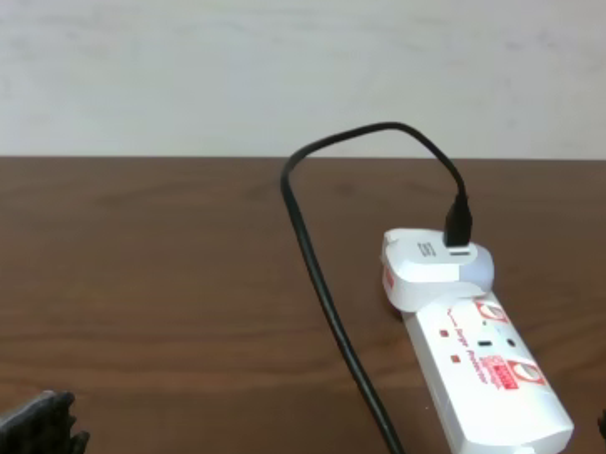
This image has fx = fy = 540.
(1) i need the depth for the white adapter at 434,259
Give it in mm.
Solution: approx. 346 mm
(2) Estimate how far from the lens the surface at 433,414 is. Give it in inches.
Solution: approx. 12 in
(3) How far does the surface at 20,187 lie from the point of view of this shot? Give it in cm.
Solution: approx. 55 cm
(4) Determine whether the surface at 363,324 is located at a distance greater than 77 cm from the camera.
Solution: no
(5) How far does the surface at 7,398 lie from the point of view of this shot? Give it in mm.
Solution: approx. 315 mm
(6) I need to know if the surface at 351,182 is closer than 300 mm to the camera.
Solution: no
